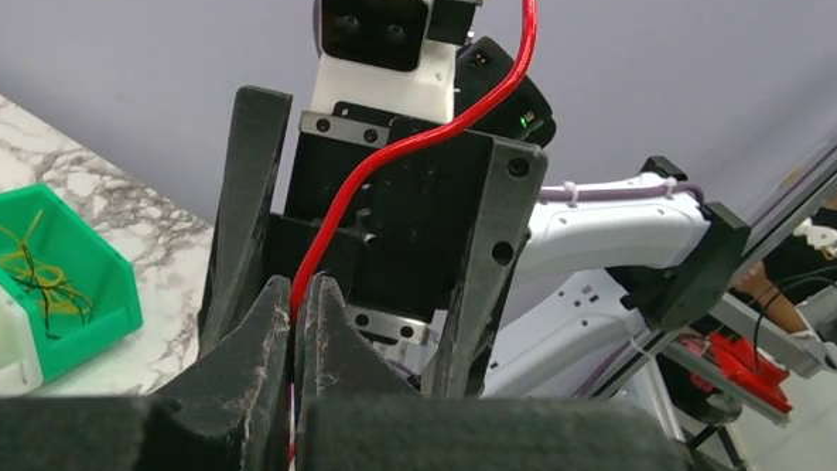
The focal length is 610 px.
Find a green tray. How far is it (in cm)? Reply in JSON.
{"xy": [67, 246], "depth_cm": 63.6}
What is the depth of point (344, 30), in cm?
24.2
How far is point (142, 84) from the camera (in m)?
0.850
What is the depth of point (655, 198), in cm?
45.2
